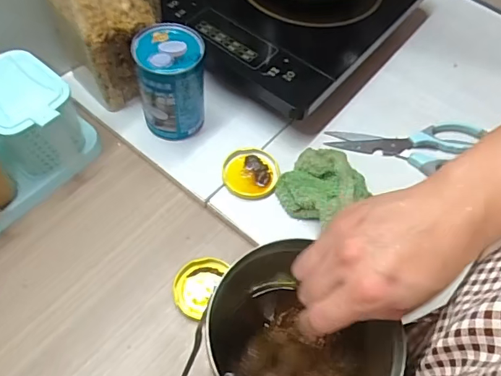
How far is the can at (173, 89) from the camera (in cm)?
52.5
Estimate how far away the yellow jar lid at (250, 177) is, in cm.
53.4
